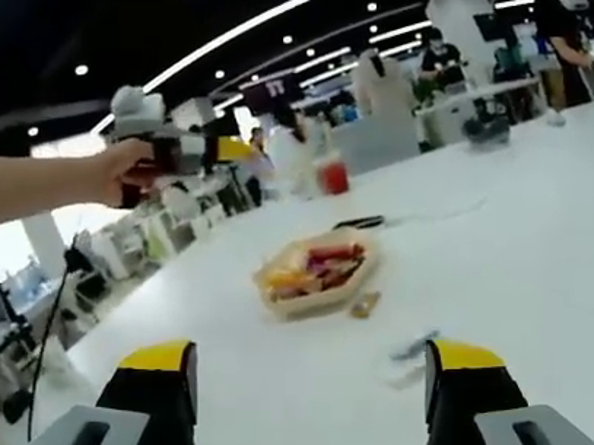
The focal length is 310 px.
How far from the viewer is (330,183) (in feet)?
3.101

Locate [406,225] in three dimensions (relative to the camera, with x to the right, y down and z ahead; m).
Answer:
(0.202, 0.007, 0.548)

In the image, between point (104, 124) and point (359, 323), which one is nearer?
point (359, 323)

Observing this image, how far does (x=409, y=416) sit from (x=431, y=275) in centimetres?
21.0

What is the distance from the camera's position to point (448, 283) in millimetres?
339

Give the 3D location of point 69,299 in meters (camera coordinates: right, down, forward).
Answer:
(-1.721, 0.616, 1.824)

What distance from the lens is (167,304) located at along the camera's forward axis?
2.112 feet

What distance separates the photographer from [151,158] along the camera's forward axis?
1.148ft

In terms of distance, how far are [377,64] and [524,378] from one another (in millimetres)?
2373

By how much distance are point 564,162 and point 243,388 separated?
0.698 metres

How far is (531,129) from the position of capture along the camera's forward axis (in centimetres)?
74.2

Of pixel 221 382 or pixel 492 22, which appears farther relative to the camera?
pixel 492 22

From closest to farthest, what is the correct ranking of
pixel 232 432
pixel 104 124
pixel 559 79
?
1. pixel 232 432
2. pixel 559 79
3. pixel 104 124

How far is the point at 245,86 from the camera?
2.830m

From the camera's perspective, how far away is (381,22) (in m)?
4.630

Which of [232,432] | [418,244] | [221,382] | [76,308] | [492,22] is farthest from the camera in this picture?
[492,22]

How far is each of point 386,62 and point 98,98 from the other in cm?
426.7

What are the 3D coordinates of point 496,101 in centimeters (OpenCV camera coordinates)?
(248.8, -147.7, 305.2)

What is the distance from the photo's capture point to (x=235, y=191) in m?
4.250

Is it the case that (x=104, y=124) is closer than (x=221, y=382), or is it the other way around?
(x=221, y=382)

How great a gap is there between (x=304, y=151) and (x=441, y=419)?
37.28 inches

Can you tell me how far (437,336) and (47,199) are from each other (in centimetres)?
44.2

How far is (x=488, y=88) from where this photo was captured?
103.70 inches
